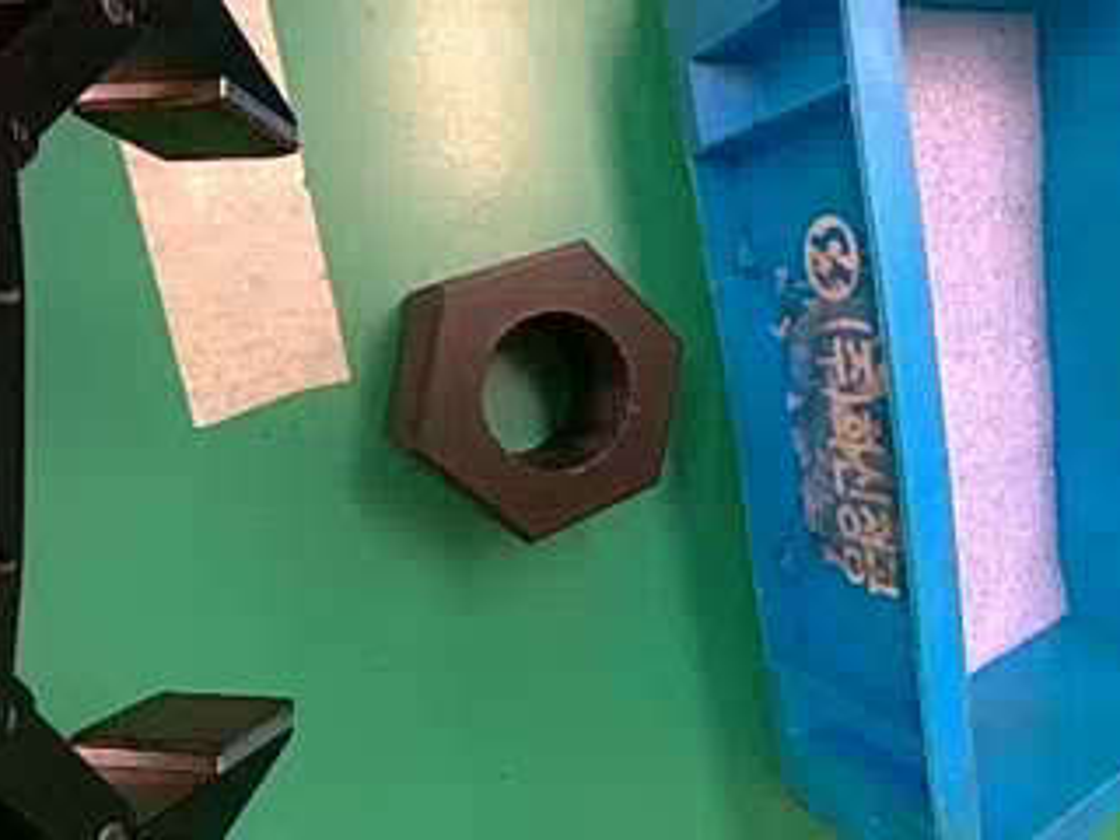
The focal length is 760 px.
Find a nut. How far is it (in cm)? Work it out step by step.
Position in the image: (558, 292)
Endpoints: (394, 440), (682, 352)
Size in pixels = √((682 − 394)² + (440 − 352)²) = 301 px
Real size ≈ 9.9 cm
Distance from the camera = focal length × real size / size in pixels = 760 × 9.9 / 301 = 25.0 cm
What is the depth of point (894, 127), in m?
0.228
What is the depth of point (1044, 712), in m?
0.365
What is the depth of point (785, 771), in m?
0.348
